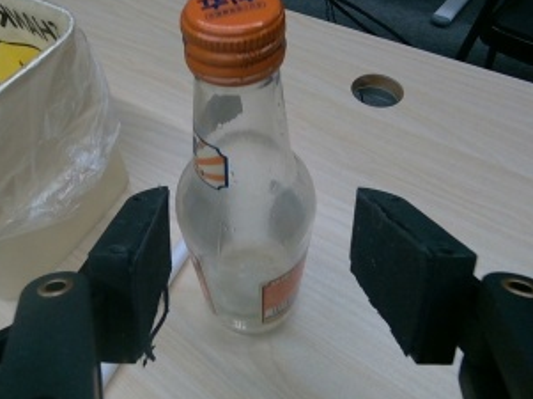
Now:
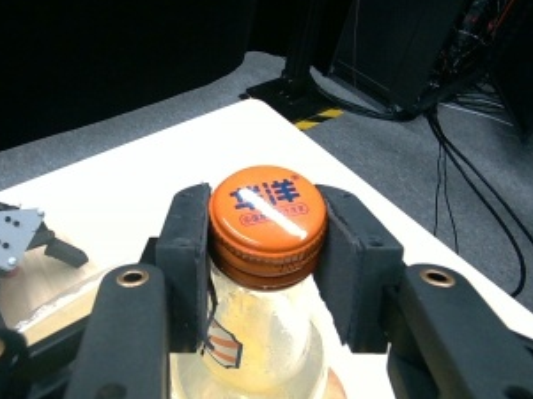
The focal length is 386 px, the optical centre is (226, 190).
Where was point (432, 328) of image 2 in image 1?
on the gripper
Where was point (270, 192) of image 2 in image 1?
moved
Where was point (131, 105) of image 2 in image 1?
hidden
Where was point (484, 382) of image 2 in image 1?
on the gripper
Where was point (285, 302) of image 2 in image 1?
moved
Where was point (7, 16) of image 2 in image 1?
out of view
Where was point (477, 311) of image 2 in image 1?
on the gripper
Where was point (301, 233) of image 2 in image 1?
moved
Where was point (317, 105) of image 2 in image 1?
out of view
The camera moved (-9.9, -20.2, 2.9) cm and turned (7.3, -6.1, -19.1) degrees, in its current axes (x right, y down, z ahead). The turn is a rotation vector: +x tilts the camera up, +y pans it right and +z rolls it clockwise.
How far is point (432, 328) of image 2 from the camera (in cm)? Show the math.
In image 1: it moves with the camera, so can't triangulate
Estimated depth: about 5.7 cm
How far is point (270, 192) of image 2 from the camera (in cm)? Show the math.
In image 1: it moved, so can't triangulate
Estimated depth: about 9.1 cm
